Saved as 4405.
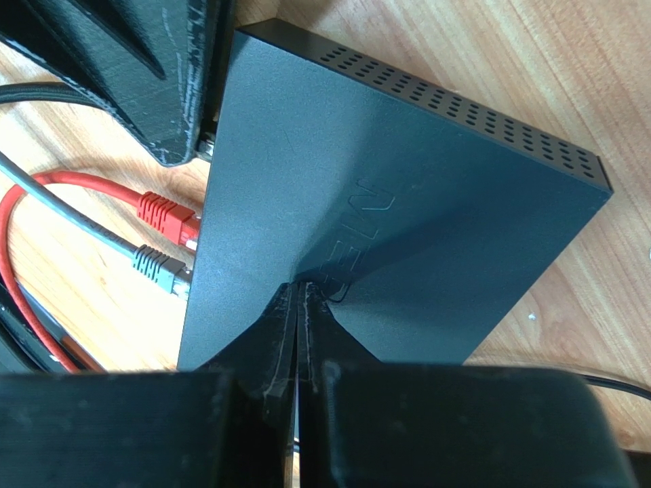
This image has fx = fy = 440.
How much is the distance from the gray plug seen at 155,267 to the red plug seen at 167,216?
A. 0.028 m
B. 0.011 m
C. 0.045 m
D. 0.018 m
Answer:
A
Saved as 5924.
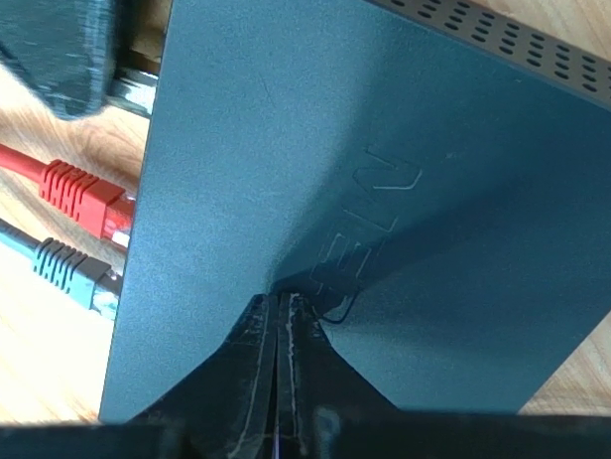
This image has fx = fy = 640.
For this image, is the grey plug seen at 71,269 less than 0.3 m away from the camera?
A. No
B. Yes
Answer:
B
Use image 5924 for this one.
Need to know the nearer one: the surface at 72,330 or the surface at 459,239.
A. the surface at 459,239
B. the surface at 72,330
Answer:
A
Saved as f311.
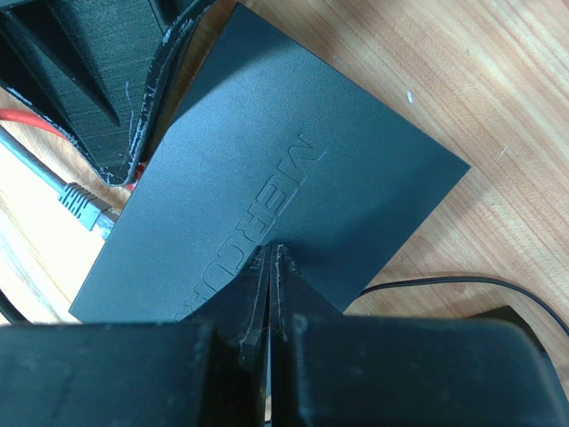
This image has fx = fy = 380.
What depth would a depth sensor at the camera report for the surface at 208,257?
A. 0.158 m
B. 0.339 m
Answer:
A
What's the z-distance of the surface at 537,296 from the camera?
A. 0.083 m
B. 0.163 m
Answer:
B
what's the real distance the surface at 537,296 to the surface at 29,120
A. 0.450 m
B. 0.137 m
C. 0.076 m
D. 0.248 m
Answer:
D
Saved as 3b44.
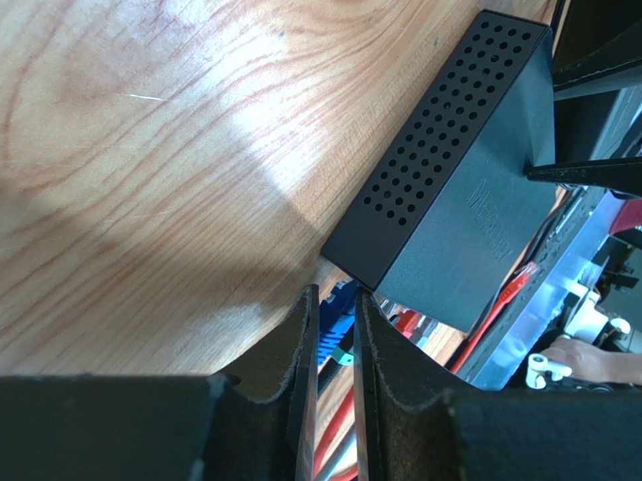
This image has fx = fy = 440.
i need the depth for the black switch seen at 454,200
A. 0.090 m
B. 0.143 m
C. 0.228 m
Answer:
B
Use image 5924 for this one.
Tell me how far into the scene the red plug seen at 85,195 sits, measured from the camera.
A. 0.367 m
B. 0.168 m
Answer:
B
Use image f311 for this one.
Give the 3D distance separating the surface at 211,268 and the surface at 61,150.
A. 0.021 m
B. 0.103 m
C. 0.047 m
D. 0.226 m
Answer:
B
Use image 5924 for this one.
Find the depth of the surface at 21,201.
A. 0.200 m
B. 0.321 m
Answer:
A
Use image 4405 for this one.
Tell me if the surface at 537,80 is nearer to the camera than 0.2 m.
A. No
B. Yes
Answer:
B
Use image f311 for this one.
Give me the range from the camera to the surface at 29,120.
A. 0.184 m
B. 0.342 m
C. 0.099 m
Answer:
A
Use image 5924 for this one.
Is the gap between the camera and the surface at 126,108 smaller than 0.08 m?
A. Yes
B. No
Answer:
B
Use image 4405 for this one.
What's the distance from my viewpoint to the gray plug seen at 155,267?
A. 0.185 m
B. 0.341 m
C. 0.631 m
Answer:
A
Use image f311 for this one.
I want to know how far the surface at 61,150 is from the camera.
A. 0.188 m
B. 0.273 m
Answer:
A
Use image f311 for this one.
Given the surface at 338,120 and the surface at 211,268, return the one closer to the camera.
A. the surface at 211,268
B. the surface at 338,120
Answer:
B
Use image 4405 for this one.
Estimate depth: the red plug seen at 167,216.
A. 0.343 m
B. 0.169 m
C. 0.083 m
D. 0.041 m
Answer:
B
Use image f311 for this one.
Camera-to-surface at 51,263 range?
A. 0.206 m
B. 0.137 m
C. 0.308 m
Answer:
A
